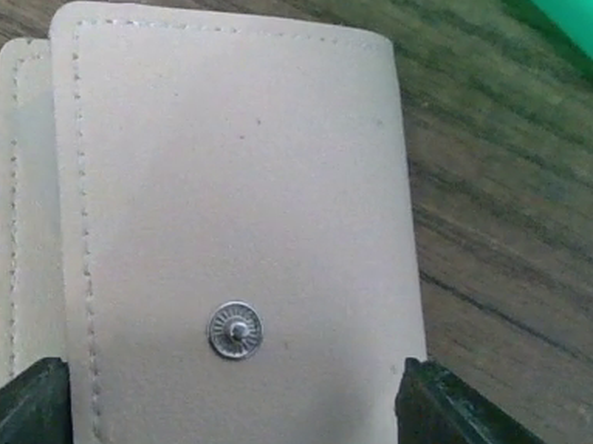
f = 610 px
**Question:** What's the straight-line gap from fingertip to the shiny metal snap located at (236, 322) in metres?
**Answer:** 0.013 m.

